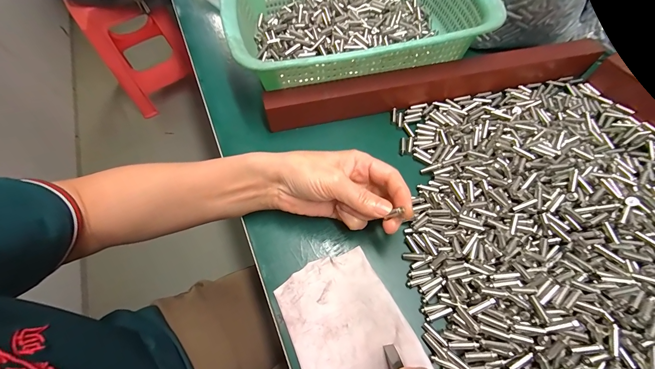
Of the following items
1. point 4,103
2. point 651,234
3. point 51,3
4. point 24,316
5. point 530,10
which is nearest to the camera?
point 24,316

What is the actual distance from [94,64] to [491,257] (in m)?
1.782

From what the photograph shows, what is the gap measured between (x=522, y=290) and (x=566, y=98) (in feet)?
0.828

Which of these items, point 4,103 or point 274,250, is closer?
point 274,250

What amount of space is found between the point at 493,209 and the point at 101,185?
357 millimetres

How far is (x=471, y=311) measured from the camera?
8.56 inches

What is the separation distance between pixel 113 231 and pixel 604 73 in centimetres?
56.0

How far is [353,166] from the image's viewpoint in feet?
0.807

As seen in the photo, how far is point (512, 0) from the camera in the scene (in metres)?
0.331

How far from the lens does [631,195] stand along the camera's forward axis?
0.258 meters

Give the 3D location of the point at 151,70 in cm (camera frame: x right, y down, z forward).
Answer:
(-76.4, -49.5, 125.5)

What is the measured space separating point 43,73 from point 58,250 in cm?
163.8

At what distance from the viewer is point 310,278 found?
246 millimetres

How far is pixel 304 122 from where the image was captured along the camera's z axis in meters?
0.332

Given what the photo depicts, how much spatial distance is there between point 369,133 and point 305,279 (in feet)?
0.575

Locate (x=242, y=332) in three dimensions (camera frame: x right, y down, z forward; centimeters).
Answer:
(-11.7, 20.3, 39.7)

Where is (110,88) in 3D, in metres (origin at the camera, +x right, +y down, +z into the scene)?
(-1.073, -0.473, 1.430)

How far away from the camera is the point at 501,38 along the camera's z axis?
37.1 centimetres

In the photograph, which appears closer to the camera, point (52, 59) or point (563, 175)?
point (563, 175)

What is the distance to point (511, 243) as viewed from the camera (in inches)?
9.60

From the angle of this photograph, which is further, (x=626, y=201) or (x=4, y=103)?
(x=4, y=103)

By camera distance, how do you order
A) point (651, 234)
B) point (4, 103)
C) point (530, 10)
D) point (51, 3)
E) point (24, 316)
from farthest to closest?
point (4, 103)
point (51, 3)
point (530, 10)
point (651, 234)
point (24, 316)

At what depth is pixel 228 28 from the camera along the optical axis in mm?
299
